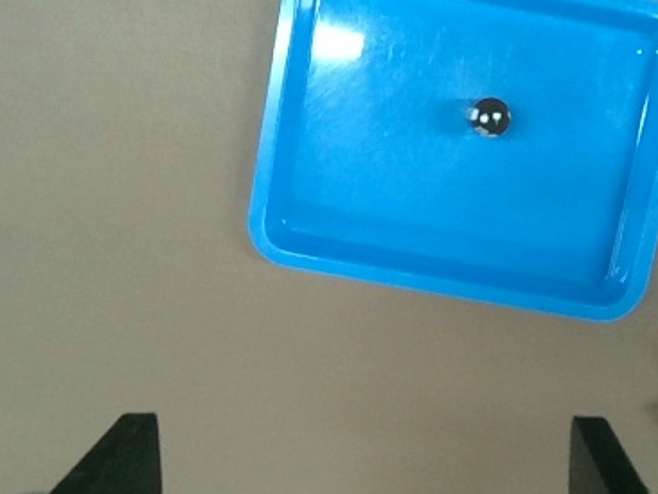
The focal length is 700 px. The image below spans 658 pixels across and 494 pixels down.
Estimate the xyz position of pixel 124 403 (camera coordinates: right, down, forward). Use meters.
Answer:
(-0.180, 0.138, 0.656)

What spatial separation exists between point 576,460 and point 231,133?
490mm

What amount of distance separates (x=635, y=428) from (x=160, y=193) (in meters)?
0.47

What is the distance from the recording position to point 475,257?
23.42 inches

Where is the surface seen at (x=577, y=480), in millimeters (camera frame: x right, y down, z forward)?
(52, 48, 143)

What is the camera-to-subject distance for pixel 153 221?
617 mm

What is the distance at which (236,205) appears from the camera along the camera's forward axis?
1.992 feet

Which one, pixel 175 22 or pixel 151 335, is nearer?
pixel 175 22

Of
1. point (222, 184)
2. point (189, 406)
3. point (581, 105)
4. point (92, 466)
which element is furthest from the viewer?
point (189, 406)

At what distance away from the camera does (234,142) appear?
59.6 centimetres

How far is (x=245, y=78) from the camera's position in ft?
1.91

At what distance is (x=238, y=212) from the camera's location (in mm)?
608

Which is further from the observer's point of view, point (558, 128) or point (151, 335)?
point (151, 335)

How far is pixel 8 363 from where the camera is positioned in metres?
0.66

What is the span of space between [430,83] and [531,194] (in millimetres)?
128

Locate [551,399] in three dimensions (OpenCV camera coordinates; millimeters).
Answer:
(199, 137, 618)

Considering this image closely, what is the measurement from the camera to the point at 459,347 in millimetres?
615

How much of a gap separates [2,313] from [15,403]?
8.3 centimetres

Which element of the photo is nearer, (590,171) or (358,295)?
(590,171)

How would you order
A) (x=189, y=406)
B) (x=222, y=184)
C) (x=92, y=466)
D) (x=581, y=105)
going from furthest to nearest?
(x=189, y=406) → (x=222, y=184) → (x=581, y=105) → (x=92, y=466)

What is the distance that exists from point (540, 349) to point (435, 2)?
31.3 centimetres

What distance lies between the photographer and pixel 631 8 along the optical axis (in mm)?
506

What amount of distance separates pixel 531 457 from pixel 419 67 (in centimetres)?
36.3
